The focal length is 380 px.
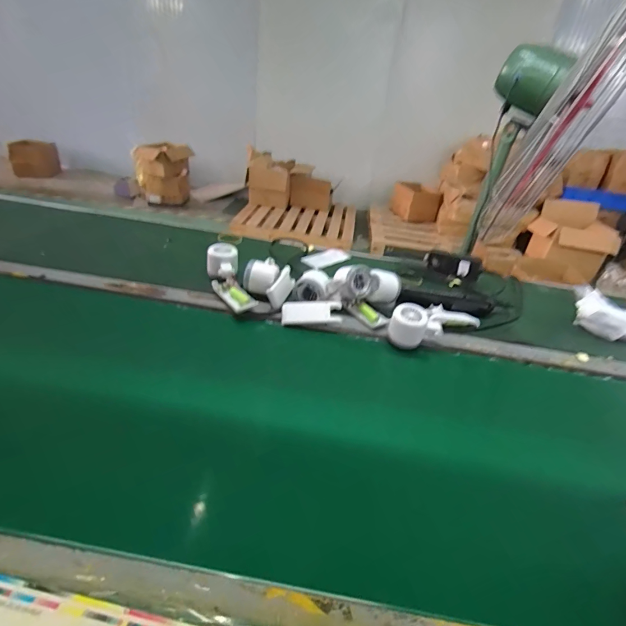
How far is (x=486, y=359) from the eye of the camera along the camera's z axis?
2.131 feet

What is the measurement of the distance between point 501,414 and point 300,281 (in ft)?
1.26

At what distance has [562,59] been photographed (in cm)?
93.2

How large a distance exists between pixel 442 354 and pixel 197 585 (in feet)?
1.58

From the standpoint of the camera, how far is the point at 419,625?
1.001 ft

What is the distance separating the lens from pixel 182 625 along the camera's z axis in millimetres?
280

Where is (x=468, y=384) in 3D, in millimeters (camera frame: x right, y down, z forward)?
(242, 111, 592)

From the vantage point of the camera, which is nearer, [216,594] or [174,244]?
[216,594]

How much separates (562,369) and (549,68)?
0.78m

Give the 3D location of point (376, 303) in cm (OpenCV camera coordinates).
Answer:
(12.1, -1.8, 72.2)

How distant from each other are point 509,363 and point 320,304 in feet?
1.10

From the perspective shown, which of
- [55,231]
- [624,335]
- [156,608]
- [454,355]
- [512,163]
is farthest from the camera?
[512,163]

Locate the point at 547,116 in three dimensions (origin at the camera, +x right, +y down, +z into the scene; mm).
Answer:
(606, -509, 987)

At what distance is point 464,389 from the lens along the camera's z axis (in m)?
0.58

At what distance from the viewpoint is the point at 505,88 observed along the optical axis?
1010 mm

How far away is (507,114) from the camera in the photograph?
1043 mm

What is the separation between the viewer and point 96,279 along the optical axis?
0.69m

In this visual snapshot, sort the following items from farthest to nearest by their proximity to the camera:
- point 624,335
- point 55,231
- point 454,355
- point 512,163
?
1. point 512,163
2. point 55,231
3. point 624,335
4. point 454,355

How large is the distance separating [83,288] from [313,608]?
622mm

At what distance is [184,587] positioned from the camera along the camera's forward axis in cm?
30.6

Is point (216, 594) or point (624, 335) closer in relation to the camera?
point (216, 594)

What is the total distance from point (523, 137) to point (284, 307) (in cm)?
89.2
